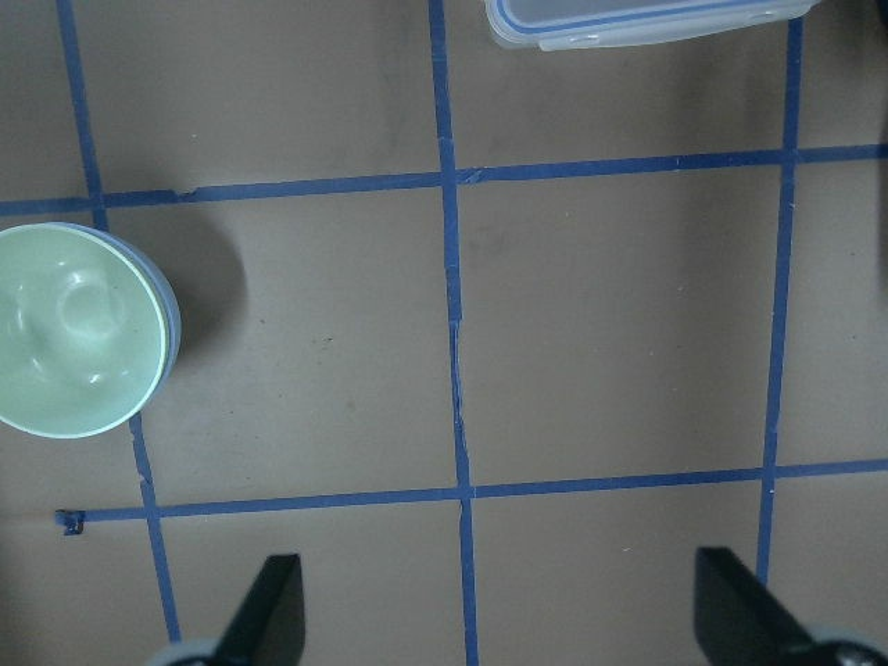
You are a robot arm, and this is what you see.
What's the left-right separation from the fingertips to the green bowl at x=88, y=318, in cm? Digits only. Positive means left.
26.7

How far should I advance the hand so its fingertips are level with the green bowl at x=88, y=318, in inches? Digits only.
11.8

